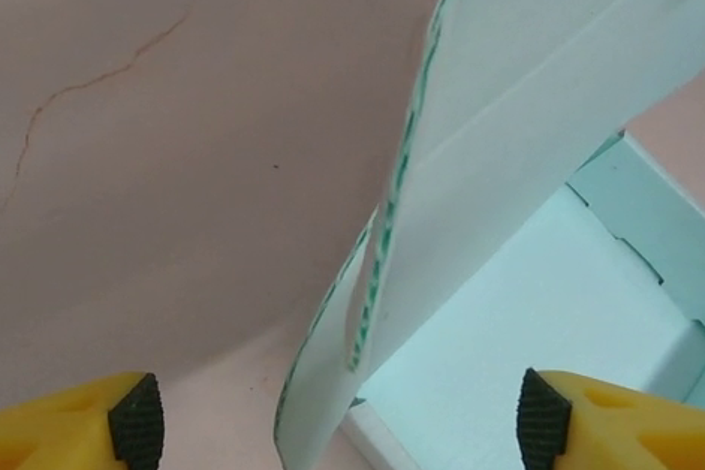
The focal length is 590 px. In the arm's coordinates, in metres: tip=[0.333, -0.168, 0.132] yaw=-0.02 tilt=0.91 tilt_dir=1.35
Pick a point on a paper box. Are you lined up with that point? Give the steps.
Paper box: pixel (515, 250)
Spot straight below the gripper: (256, 431)
Offset right in the picture ≈ 0.104 m
Offset up in the picture ≈ 0.069 m
Picture right, in the arm's axes = (cos(yaw), sin(yaw)) = (cos(-0.02), sin(-0.02)) = (1.000, -0.020)
Picture up, in the arm's axes = (-sin(yaw), cos(yaw)) = (0.020, 1.000)
Move = offset right × picture right + offset up × picture up = 0.104 × (1.000, -0.020) + 0.069 × (0.020, 1.000) = (0.105, 0.067) m
New position = tip + move = (0.333, -0.168) + (0.105, 0.067) = (0.438, -0.101) m
Length of the move = √(0.105² + 0.067²) = 0.125 m
Lined up (within 0.02 m)? 0.125 ≥ 0.02, so no
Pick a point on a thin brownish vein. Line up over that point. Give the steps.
Thin brownish vein: pixel (162, 35)
Spot straight below the gripper: (256, 431)
Offset right in the picture ≈ -0.047 m
Offset up in the picture ≈ 0.150 m
Picture right, in the arm's axes = (cos(yaw), sin(yaw)) = (cos(-0.02), sin(-0.02)) = (1.000, -0.020)
Picture up, in the arm's axes = (-sin(yaw), cos(yaw)) = (0.020, 1.000)
Move = offset right × picture right + offset up × picture up = -0.047 × (1.000, -0.020) + 0.150 × (0.020, 1.000) = (-0.044, 0.151) m
New position = tip + move = (0.333, -0.168) + (-0.044, 0.151) = (0.289, -0.017) m
Length of the move = √((-0.044)² + 0.151²) = 0.157 m
Lined up to begin with (within 0.02 m)? 0.157 ≥ 0.02, so no
